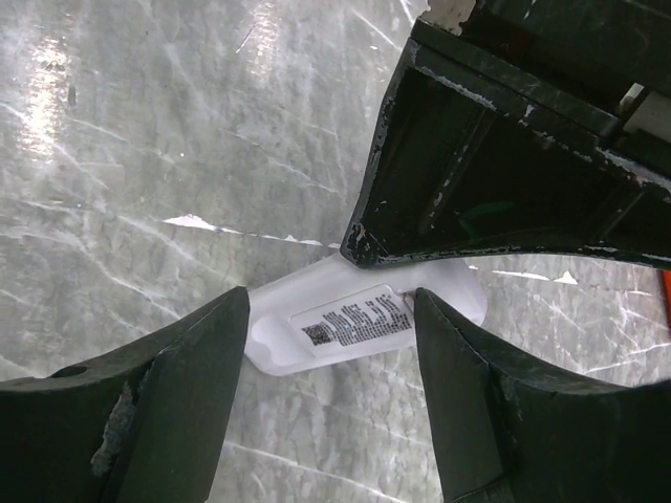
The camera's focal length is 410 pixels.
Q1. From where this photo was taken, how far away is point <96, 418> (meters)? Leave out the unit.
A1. 0.061

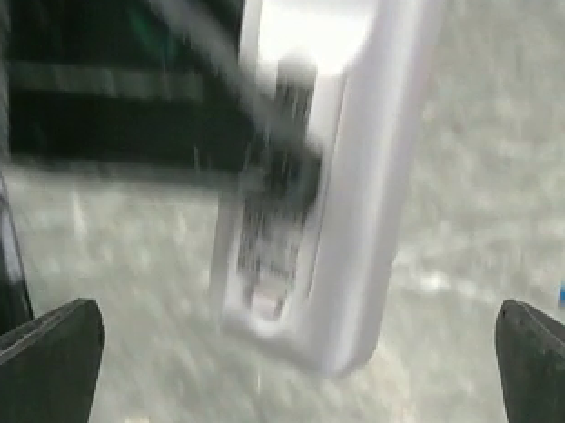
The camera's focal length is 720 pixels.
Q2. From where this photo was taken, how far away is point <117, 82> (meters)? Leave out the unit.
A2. 0.179

